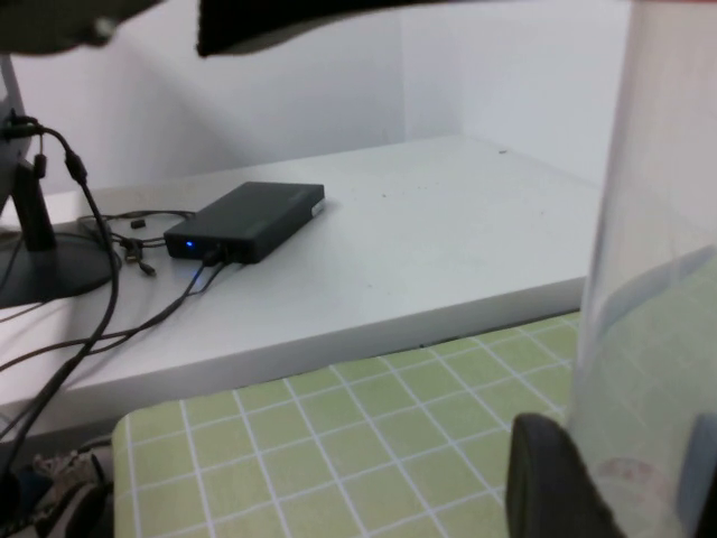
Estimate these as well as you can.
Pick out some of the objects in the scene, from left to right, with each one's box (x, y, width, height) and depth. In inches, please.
- black monitor stand: [0, 163, 111, 145]; 27.2 in
- black external hard drive: [164, 182, 161, 81]; 27.7 in

